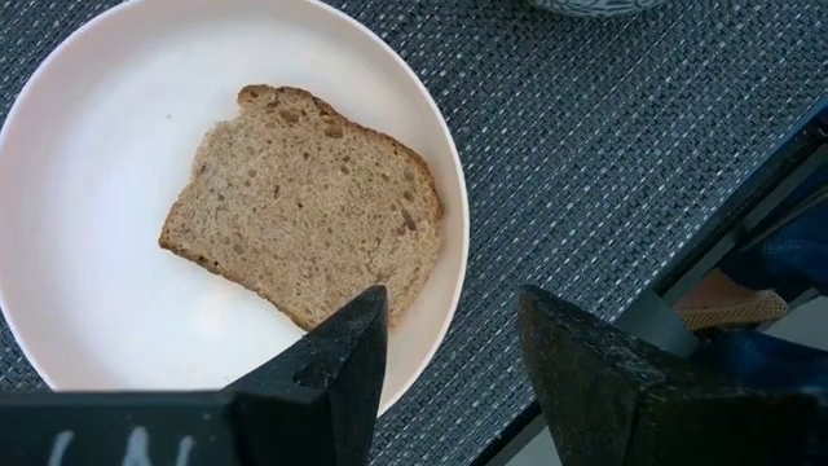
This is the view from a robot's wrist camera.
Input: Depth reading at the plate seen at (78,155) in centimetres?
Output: 16.9 centimeters
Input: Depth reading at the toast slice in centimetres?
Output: 17.6 centimeters
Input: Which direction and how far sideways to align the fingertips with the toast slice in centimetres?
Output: left: 5.8 centimeters
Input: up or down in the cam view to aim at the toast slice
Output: up
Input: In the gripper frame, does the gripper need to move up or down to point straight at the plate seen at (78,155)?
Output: up
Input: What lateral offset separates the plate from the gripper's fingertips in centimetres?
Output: left: 14.9 centimeters
